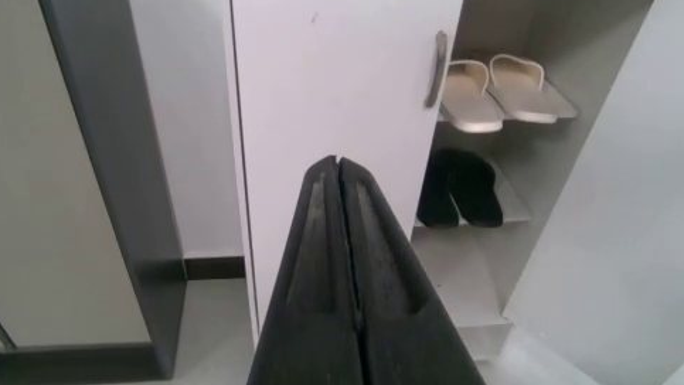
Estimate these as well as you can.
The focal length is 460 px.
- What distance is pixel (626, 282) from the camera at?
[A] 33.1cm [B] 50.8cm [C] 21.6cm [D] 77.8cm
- [D]
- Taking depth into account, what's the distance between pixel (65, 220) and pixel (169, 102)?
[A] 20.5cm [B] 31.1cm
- [B]
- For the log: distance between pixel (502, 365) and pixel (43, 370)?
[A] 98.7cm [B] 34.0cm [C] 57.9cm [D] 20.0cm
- [A]
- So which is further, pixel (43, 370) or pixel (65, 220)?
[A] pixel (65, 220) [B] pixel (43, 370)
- [B]
